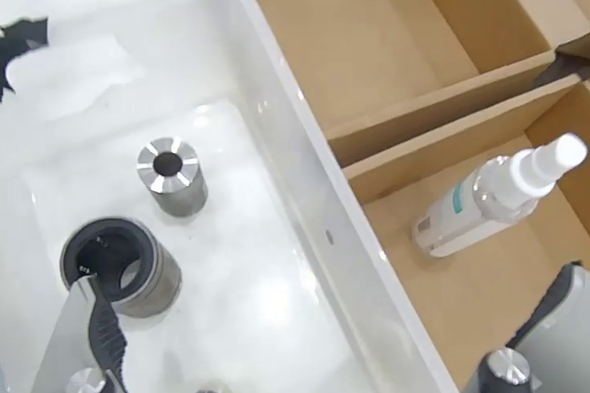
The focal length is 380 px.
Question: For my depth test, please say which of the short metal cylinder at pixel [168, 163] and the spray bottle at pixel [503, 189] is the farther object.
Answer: The short metal cylinder

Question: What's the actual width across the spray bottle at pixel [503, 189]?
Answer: Roughly 3.6 centimetres

